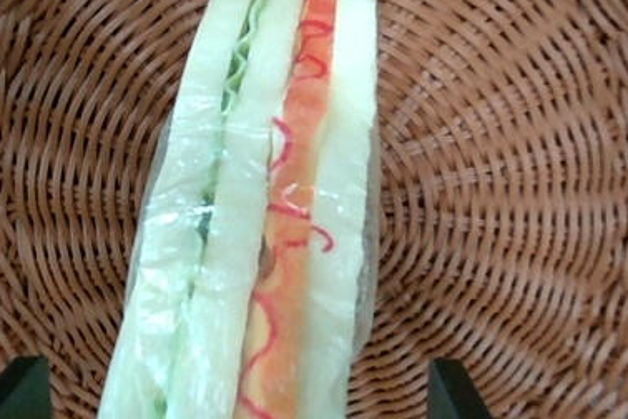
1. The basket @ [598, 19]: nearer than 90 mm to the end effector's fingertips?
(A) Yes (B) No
B
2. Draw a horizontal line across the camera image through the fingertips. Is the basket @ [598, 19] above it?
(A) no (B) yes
B
